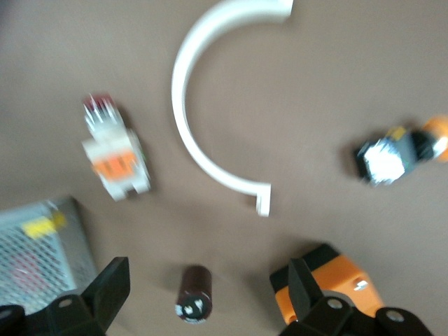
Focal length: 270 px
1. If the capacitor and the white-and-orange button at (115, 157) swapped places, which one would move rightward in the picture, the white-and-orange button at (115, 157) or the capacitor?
the white-and-orange button
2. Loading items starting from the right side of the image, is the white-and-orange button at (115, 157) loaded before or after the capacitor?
after
